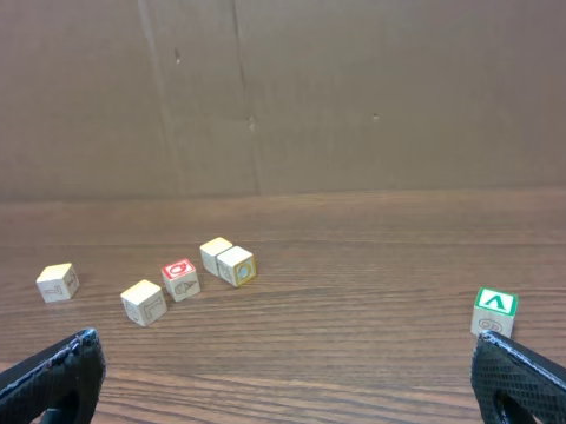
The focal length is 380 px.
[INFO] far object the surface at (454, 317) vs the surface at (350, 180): surface at (350, 180)
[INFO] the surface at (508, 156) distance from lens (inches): 22.1
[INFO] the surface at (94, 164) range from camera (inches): 27.4
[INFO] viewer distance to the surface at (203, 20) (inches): 21.9
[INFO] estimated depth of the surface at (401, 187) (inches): 24.1
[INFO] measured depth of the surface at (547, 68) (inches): 19.9
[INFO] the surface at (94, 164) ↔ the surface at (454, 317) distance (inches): 25.1
